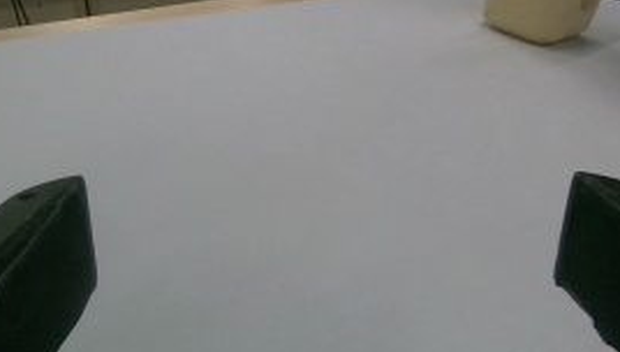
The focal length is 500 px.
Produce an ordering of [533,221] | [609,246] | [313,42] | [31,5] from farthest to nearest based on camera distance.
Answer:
[31,5] > [313,42] > [533,221] > [609,246]

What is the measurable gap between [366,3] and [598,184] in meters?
0.483

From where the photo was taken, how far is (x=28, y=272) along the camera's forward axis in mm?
67

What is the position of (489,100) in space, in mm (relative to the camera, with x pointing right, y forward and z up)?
(129, 372, 55)

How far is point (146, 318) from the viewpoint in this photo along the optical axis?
0.192 metres

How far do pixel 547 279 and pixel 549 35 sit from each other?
310 millimetres

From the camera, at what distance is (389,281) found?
221 mm

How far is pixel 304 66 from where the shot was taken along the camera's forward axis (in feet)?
1.289

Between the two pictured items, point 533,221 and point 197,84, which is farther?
point 197,84

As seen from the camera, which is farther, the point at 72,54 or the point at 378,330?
the point at 72,54

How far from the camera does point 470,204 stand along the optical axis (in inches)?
10.65

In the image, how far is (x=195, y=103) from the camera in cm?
33.1

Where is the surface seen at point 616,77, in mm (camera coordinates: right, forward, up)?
(251, 426, 81)

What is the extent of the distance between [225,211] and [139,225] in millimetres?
41

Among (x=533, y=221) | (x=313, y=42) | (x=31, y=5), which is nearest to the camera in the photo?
(x=533, y=221)

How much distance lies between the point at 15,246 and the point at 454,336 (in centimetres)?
17.4

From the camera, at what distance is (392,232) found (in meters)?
0.247

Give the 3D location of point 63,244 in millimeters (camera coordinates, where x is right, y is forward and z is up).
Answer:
(-39, 76, -11)

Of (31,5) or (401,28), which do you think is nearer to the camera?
(401,28)

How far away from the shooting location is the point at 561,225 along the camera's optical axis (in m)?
0.266

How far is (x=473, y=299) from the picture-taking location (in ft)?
0.713

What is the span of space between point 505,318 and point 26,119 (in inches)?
11.17

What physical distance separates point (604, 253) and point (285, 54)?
34.8 centimetres
